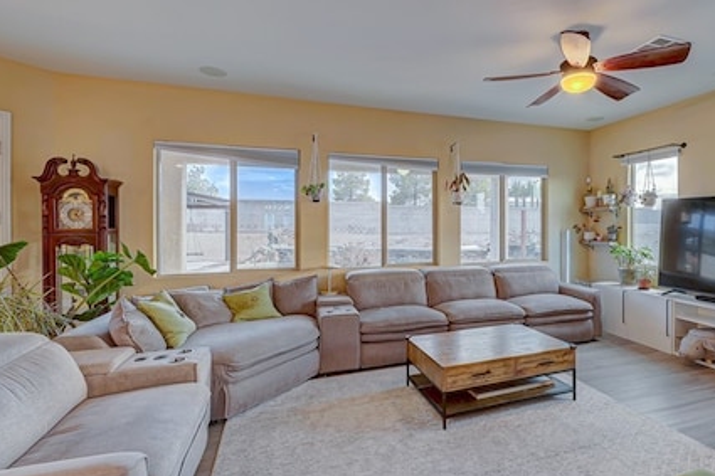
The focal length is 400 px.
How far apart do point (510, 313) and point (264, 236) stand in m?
2.84

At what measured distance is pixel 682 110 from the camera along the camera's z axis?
386 centimetres

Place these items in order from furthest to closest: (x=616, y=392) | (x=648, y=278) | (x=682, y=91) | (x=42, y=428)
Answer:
1. (x=648, y=278)
2. (x=682, y=91)
3. (x=616, y=392)
4. (x=42, y=428)

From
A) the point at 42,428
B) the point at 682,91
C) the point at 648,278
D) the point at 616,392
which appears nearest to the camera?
the point at 42,428

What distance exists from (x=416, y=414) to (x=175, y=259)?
119 inches

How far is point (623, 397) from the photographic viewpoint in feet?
9.48

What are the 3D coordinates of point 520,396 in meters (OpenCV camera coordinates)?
(1.23, 1.17, 2.83)

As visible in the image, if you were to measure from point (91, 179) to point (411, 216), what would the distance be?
3.17m

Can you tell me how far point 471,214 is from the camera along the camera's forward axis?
5.18 m

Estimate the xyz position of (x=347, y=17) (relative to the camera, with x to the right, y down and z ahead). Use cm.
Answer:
(-4, -147, 268)

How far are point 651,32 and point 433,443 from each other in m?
3.17

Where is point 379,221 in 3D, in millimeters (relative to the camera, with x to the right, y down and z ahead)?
(331, -215, 4968)

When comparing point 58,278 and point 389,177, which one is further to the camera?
point 389,177

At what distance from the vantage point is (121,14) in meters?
2.90

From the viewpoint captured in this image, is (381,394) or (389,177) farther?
(389,177)

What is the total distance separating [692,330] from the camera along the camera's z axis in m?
3.49

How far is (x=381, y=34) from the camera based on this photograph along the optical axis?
288 cm

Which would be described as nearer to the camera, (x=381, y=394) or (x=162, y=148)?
(x=381, y=394)

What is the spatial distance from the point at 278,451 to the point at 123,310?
143 cm

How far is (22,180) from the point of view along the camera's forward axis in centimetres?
414

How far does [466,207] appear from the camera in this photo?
517cm

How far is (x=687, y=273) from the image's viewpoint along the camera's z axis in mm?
3635

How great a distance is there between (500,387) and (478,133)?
3316 mm
